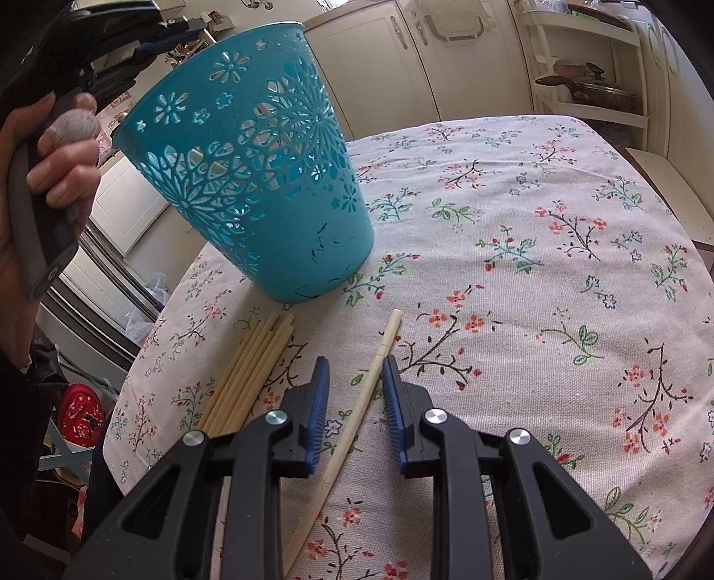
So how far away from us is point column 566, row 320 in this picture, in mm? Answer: About 104 mm from the camera.
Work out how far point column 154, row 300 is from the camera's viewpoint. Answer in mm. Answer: 566 mm from the camera.
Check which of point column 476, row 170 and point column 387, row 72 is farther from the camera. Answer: Point column 387, row 72 is the more distant one.
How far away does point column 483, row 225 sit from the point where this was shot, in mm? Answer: I'd estimate 164 mm.
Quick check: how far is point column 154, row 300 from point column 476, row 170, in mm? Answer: 732 mm
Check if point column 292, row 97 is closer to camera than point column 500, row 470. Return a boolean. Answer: False
